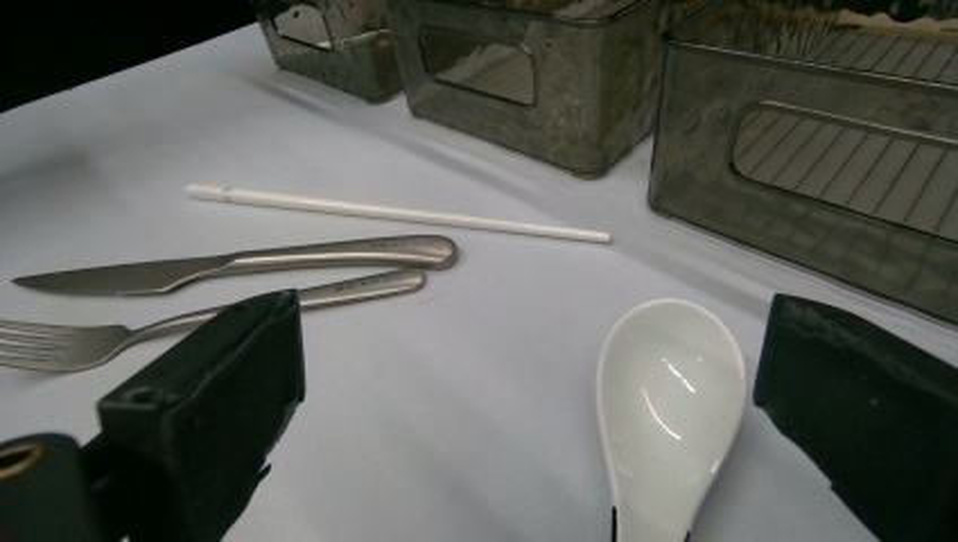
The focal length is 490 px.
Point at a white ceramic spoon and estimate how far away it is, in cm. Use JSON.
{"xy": [669, 382], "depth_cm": 14.8}
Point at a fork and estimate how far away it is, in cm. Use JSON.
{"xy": [41, 346], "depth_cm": 21.1}
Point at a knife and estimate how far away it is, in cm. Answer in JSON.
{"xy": [407, 251], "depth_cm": 22.1}
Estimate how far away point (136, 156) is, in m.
0.343
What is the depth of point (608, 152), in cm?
24.2
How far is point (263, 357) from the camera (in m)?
0.076
